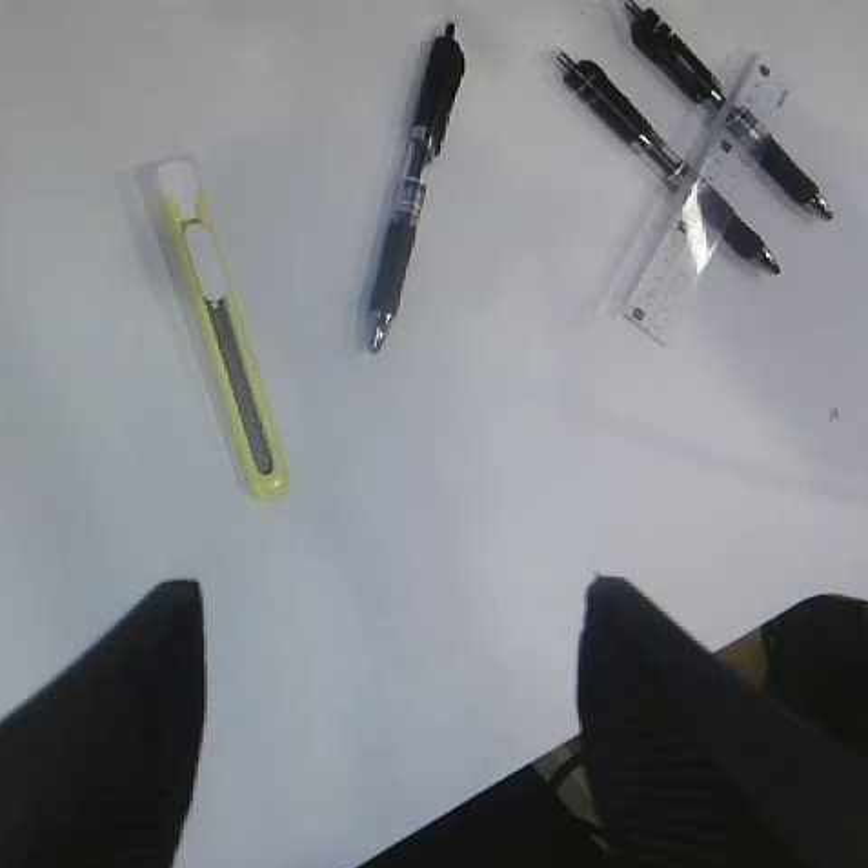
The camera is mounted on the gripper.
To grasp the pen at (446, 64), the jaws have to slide right.
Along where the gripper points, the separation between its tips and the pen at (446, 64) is 0.301 m.
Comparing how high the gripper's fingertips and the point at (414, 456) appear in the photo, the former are lower.
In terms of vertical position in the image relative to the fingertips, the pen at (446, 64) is further up.
